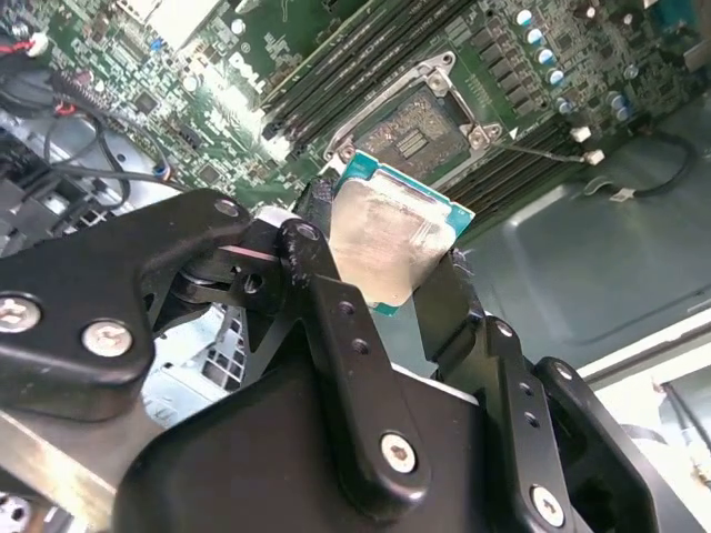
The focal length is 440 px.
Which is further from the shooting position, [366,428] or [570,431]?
[570,431]

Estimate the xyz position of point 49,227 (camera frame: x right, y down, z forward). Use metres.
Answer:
(-0.172, -0.021, 0.247)

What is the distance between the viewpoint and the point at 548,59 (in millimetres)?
254

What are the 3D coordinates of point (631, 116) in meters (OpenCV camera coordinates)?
(0.178, -0.095, 0.279)

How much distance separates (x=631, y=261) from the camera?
233 millimetres

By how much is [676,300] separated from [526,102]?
14.3 cm

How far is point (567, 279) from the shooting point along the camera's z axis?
25.5 cm

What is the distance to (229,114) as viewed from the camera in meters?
0.283

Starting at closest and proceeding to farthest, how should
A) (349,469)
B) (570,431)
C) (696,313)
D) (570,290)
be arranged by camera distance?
(349,469) < (570,431) < (696,313) < (570,290)

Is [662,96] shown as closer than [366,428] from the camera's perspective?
No

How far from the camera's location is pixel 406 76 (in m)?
0.265

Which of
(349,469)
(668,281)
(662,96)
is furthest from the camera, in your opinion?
(662,96)

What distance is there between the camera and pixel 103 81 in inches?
10.71

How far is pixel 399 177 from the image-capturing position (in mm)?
135

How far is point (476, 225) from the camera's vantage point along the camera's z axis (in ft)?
1.060

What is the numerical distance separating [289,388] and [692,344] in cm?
19.6

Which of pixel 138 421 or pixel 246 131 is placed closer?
pixel 138 421

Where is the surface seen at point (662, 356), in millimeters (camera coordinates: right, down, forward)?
(137, 41, 192)

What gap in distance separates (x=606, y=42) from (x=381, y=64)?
131 millimetres

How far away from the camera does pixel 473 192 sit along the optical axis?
0.308 meters

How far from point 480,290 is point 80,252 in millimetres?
260

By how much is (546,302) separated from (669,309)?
63 millimetres

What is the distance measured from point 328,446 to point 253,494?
1.4cm
